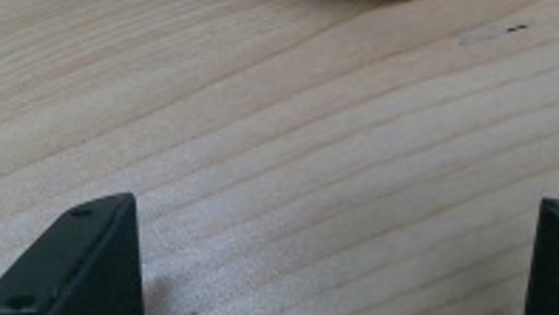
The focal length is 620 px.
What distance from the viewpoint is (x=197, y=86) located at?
0.434 ft

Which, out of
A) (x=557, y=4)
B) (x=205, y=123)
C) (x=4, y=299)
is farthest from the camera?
(x=557, y=4)

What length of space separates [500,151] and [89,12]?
9.6 centimetres

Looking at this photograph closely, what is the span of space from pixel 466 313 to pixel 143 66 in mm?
83

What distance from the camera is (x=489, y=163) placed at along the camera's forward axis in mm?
123

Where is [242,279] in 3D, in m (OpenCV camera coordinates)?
(-0.007, 0.022, 0.108)

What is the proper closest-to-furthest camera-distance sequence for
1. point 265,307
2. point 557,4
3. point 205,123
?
point 265,307, point 205,123, point 557,4

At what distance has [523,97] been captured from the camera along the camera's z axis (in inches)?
5.19

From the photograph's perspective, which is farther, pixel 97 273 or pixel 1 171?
pixel 1 171

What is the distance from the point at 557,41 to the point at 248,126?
0.240 feet

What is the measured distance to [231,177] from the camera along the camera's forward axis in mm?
120

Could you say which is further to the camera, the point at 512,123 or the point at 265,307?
the point at 512,123

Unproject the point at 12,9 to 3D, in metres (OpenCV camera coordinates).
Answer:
(-0.061, -0.034, 0.144)

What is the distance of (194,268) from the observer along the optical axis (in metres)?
0.109

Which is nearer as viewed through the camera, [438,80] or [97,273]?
[97,273]

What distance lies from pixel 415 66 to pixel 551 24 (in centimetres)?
3.5

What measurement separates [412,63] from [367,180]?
0.106 ft

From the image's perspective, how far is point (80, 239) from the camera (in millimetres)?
78

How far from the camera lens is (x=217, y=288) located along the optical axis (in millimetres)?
107

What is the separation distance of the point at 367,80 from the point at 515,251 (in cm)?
4.7

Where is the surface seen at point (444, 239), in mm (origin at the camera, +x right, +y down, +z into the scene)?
(30, 15, 113)

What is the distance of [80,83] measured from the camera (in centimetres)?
13.2

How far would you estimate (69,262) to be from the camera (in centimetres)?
7.3
